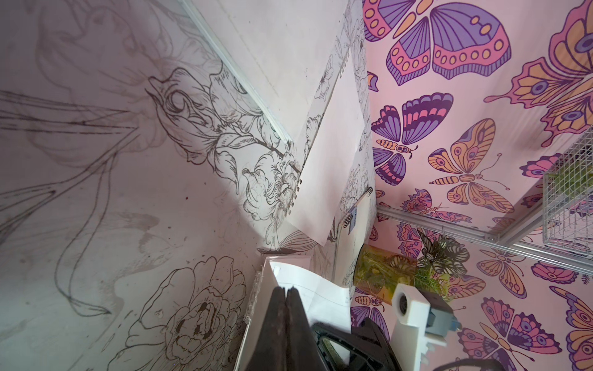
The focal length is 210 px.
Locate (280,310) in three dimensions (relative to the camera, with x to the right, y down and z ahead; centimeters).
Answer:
(-0.2, 4.4, 7.6)

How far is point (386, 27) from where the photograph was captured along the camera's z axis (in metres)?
0.36

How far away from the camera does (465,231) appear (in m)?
0.75

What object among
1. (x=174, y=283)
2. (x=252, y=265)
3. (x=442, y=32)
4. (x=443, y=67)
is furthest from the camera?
(x=443, y=67)

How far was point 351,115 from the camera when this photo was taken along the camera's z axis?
367 millimetres

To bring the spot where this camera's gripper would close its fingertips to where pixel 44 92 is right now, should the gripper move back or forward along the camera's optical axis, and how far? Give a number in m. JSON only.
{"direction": "back", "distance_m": 0.017}

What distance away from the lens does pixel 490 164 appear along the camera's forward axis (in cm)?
50.1

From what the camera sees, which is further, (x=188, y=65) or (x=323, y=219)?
(x=323, y=219)

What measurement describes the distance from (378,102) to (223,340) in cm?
51.3

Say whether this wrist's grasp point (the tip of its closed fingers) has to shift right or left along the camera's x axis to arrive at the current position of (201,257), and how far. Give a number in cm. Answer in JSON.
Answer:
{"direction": "left", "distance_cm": 6.3}

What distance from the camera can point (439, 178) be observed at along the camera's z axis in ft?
2.02

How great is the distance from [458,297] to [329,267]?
574mm

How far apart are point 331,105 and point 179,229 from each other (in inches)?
9.60

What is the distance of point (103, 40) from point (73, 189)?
2.41 inches

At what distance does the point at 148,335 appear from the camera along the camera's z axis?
129 millimetres

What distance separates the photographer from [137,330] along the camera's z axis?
0.12 meters

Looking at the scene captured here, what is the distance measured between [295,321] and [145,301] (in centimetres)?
10.4

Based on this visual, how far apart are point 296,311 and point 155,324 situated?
0.362 ft

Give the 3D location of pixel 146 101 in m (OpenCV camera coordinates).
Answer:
(-0.072, -0.039, 0.106)

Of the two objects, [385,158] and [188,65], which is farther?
[385,158]

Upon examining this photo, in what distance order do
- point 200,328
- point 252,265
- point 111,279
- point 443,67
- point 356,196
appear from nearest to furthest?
point 111,279, point 200,328, point 252,265, point 443,67, point 356,196

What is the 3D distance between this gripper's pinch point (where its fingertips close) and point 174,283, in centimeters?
8.7

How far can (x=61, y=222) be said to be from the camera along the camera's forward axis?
8.8cm

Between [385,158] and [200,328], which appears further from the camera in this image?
[385,158]

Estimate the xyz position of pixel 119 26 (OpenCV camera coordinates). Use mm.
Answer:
(-75, -65, 93)

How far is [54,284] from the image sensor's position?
0.09 metres

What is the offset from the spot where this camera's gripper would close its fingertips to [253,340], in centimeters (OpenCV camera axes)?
(-2.5, 6.1, 6.1)
